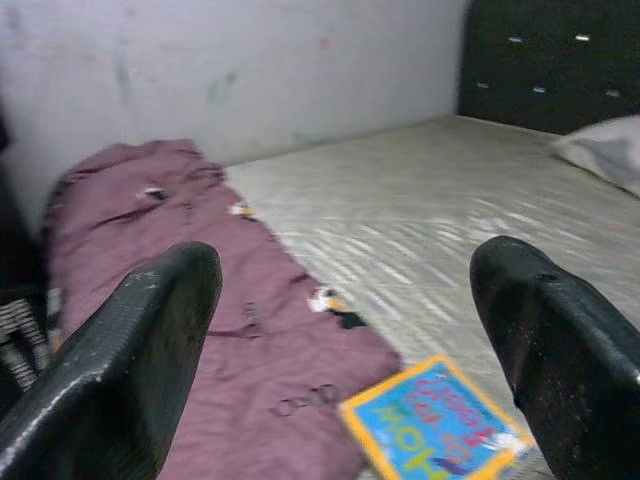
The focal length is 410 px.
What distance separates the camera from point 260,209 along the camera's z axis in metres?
1.101

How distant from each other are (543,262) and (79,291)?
88.1 cm

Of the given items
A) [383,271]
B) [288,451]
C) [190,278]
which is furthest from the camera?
[383,271]

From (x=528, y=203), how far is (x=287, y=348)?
0.748m

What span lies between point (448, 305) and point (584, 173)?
801 mm

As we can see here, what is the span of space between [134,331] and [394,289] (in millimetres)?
702

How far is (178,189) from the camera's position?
3.759 feet

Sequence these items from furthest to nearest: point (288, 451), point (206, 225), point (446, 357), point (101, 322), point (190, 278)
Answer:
point (206, 225) > point (446, 357) > point (288, 451) > point (190, 278) > point (101, 322)

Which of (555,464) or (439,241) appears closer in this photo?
(555,464)

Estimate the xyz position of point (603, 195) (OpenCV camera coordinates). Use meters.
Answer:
(0.715, -0.111, 1.048)

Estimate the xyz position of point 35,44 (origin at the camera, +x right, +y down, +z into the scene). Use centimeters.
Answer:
(-75.9, -51.2, 108.1)

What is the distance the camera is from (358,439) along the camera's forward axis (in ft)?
1.505

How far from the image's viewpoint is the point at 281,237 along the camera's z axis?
0.949 m

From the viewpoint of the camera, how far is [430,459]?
0.444 metres

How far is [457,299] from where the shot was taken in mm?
705

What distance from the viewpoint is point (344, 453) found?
443mm

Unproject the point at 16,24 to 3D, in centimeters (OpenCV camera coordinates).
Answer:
(-78.1, -54.5, 104.7)

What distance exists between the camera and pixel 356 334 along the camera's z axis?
62.2cm

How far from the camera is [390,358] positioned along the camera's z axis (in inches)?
21.68

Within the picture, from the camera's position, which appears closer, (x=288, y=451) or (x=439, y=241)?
(x=288, y=451)

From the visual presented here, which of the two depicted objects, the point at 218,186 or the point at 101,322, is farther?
the point at 218,186

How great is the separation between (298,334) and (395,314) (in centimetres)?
16.9
